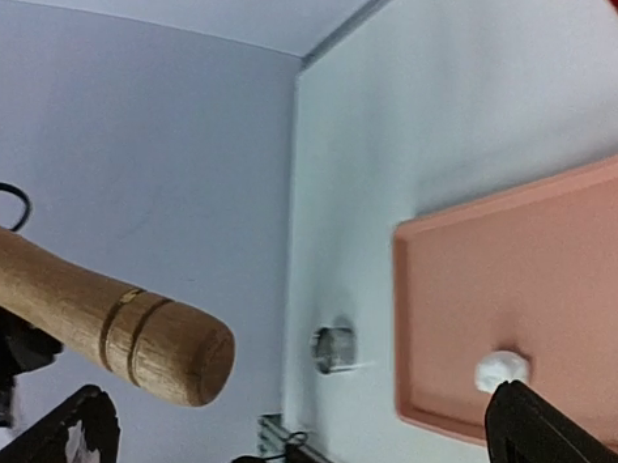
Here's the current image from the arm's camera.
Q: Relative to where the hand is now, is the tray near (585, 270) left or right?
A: right
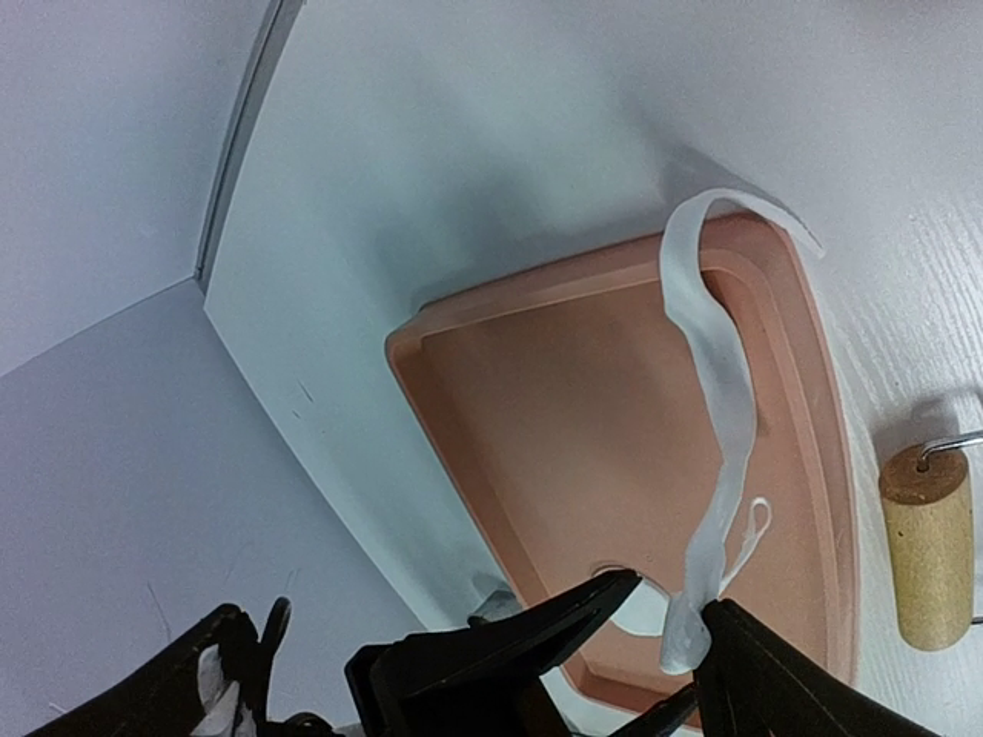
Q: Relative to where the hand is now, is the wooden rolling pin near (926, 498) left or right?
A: right
